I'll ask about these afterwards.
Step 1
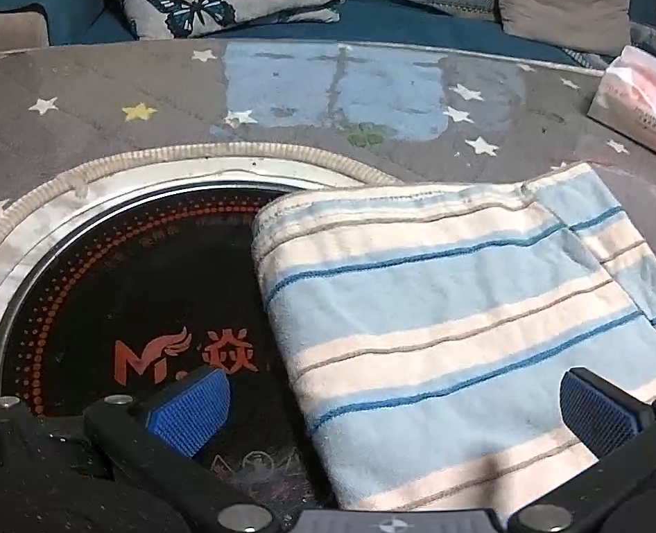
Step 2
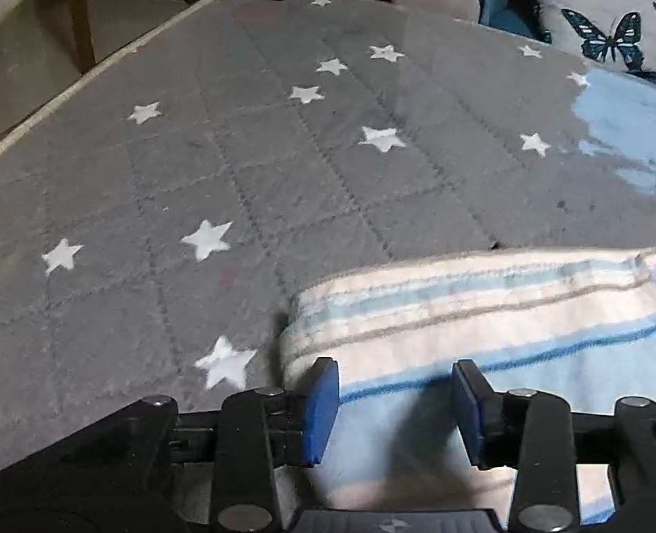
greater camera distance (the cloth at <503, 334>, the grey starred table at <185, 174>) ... the grey starred table
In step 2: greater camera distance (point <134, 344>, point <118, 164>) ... point <118, 164>
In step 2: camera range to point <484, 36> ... 0.422 m
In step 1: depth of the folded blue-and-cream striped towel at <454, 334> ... 0.215 m
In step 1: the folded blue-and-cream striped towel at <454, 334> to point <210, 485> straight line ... 0.160 m
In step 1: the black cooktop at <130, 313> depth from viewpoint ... 0.228 m
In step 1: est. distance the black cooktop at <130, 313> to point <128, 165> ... 0.112 m
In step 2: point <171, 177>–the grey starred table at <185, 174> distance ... 0.008 m
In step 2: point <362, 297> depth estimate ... 0.191 m
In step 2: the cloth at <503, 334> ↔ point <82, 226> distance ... 0.208 m
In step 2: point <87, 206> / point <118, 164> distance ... 0.036 m
